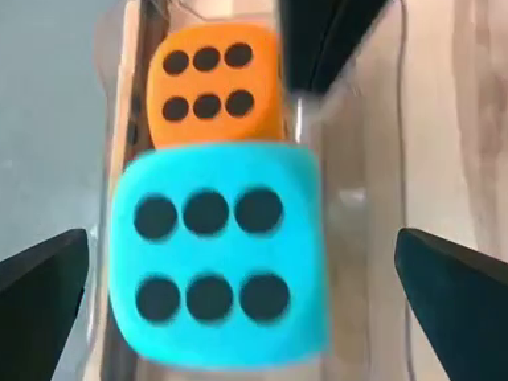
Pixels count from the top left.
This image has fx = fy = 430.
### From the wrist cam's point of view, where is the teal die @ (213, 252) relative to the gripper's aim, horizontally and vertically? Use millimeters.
left 8 mm and down 22 mm

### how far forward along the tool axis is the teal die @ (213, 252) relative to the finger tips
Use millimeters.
32 mm

